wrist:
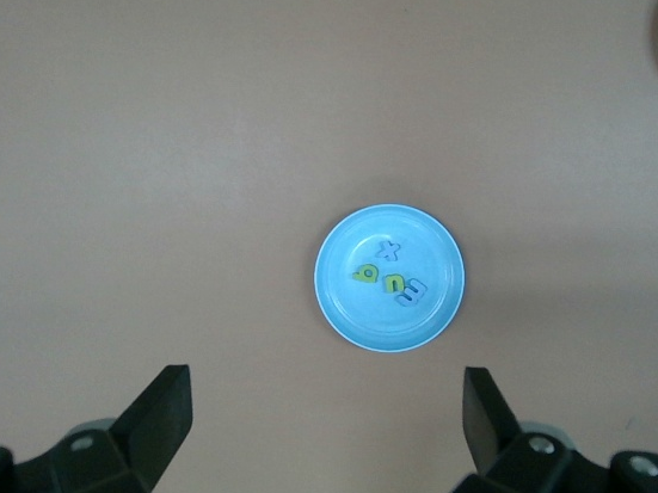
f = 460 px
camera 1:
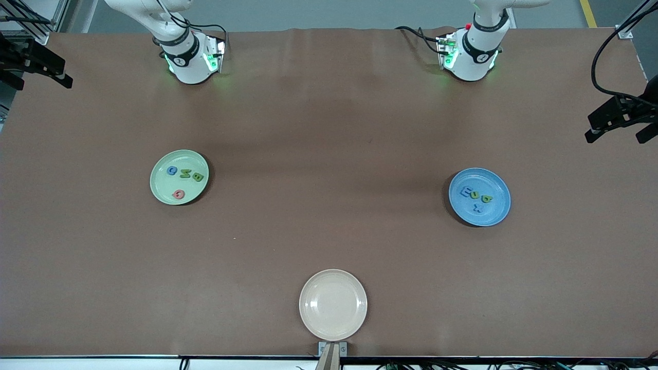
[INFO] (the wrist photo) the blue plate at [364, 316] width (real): 20.1 centimetres
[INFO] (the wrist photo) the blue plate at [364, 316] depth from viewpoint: 64.2 centimetres
